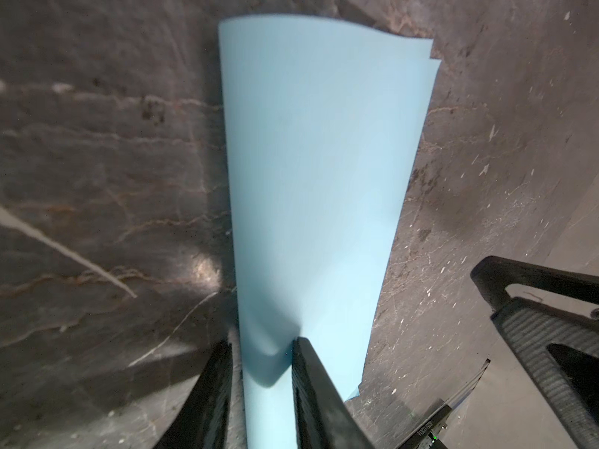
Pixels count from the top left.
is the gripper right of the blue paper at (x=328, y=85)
Nope
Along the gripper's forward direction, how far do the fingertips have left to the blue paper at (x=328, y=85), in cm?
2.1 centimeters
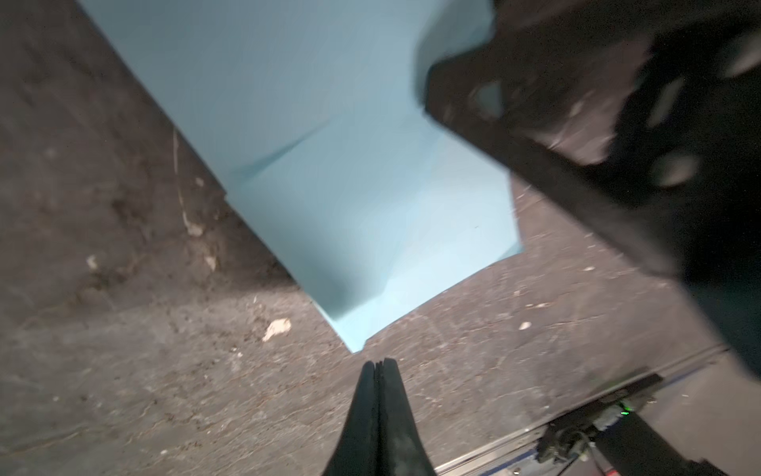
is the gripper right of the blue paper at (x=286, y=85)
Yep
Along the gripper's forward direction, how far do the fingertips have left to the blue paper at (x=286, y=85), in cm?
2.4 centimeters
